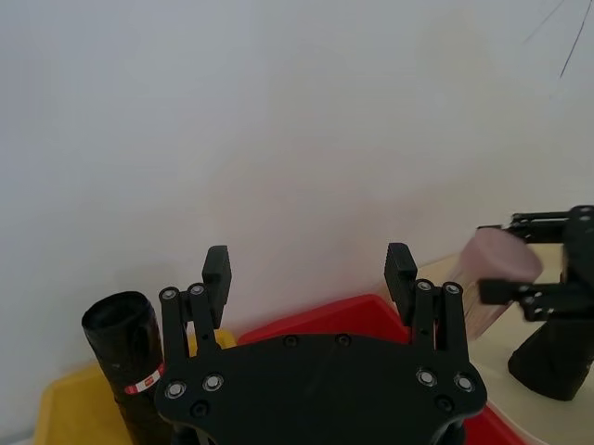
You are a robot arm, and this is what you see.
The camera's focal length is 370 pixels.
the spot at x=249, y=287 observed depth: 15.2 inches
the spot at x=278, y=234 observed depth: 14.7 inches
the spot at x=349, y=209 observed depth: 15.8 inches
the spot at x=19, y=302 observed depth: 12.3 inches
the spot at x=504, y=329 observed depth: 20.3 inches
